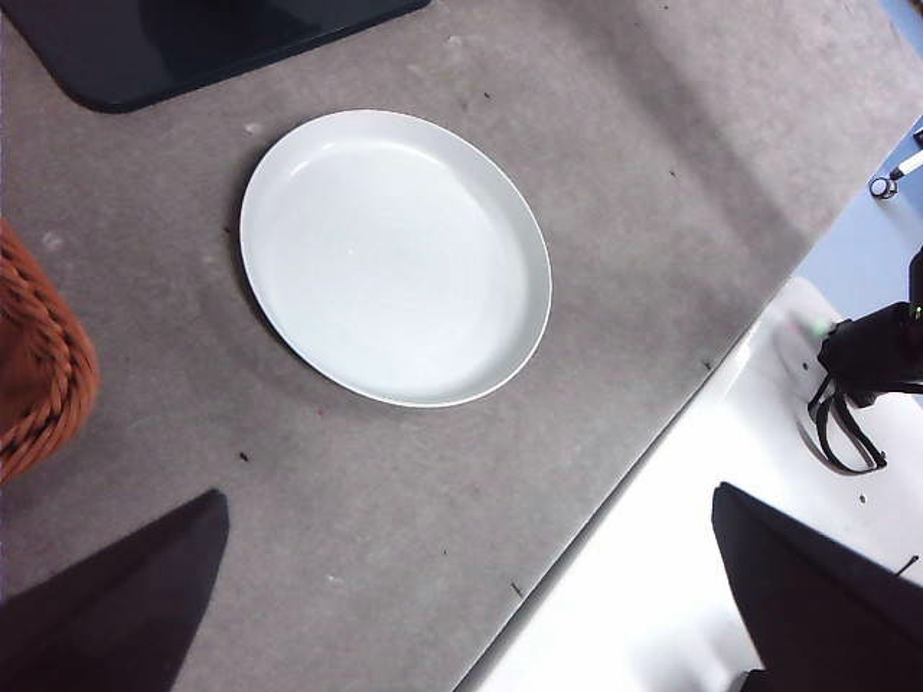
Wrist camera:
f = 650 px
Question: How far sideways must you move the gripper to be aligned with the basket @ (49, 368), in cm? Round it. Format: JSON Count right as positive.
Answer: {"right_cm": -16}

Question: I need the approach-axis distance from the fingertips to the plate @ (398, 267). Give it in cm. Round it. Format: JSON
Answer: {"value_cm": 27}

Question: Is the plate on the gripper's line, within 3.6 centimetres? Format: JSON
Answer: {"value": false}

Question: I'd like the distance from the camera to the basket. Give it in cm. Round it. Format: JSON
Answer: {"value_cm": 24}

